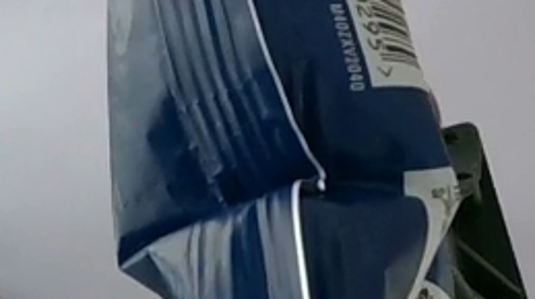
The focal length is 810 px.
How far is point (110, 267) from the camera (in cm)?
81.6
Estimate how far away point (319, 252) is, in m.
0.081
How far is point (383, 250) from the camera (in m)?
0.089
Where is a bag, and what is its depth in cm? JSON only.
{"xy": [288, 190], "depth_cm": 8.7}
